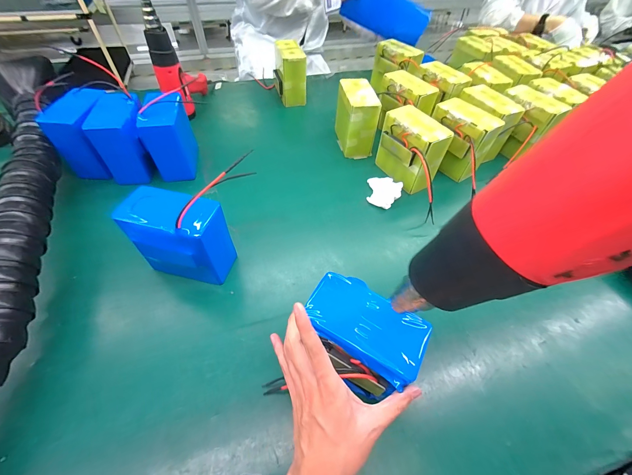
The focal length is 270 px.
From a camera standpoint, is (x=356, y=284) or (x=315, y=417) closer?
(x=315, y=417)

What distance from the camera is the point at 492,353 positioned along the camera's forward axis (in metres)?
0.438

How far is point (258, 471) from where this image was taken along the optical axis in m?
0.340

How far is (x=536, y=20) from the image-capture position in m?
1.083

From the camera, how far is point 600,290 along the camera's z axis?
0.516 meters

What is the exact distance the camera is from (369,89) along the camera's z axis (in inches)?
26.67

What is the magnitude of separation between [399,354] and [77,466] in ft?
1.370

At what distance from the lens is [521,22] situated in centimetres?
110.8

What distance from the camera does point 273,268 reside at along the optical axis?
0.523 m

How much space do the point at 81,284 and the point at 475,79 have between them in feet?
3.536

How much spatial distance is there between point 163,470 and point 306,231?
424 mm

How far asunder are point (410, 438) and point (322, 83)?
105.8cm

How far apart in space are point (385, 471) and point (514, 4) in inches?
63.28

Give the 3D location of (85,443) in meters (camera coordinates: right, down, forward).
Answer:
(-0.296, 0.264, 0.349)

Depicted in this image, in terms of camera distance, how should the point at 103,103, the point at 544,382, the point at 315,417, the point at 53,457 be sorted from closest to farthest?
the point at 315,417 → the point at 53,457 → the point at 544,382 → the point at 103,103

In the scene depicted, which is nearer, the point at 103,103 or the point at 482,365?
the point at 482,365

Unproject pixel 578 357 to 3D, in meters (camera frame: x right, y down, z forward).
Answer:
(0.424, 0.193, 0.440)

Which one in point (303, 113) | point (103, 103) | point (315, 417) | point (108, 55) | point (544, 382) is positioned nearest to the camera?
point (315, 417)

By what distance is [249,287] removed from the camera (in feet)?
1.632

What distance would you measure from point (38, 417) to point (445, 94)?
1.049 meters

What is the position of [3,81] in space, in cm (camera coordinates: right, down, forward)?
(-68.8, -34.4, 60.0)

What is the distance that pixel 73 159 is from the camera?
0.601 m
